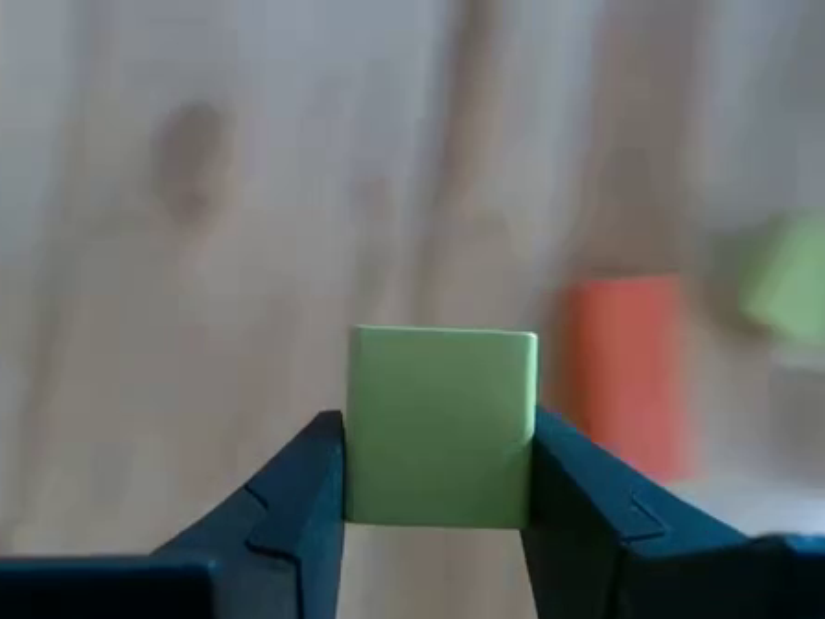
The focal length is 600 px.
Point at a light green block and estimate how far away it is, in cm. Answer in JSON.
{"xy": [439, 417], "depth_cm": 9.0}
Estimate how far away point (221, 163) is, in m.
0.16
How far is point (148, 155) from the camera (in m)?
0.15
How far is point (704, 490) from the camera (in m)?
0.19
